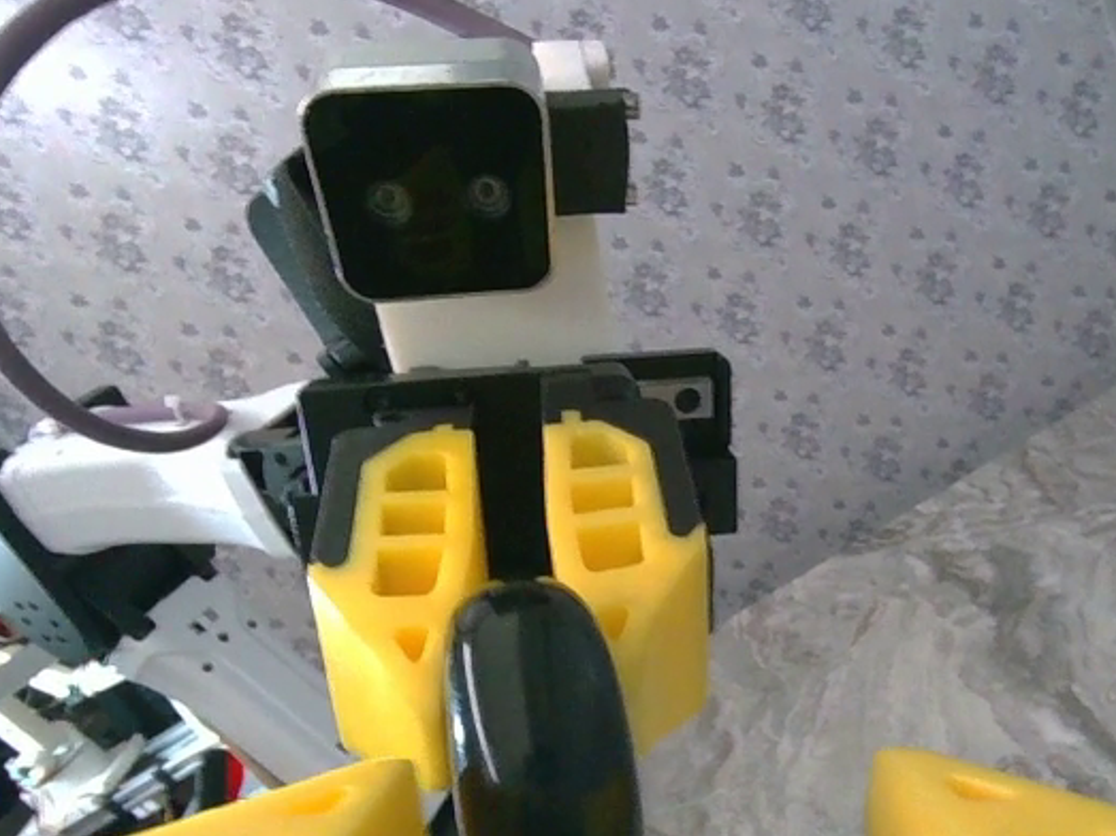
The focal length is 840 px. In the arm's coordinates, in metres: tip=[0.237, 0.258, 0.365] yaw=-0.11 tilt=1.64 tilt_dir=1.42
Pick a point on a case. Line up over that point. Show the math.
Case: at (545, 788)
Spot straight below the gripper: (646, 793)
Gap right in the image ≈ -0.006 m
Gap up in the image ≈ -0.006 m
Image right, in the arm's axes = (cos(yaw), sin(yaw)) = (cos(-0.11), sin(-0.11)) = (0.994, -0.110)
Image up, in the arm's axes = (-sin(yaw), cos(yaw)) = (0.110, 0.994)
Move = gap right × image right + gap up × image up = -0.006 × (0.994, -0.110) + (-0.006) × (0.110, 0.994) = (-0.007, -0.005) m
Target = tip + move = (0.237, 0.258) + (-0.007, -0.005) = (0.230, 0.253) m
Distance to move = √((-0.007)² + (-0.005)²) = 0.009 m
Lined up before moving (within 0.02 m)? 0.009 < 0.02, so yes
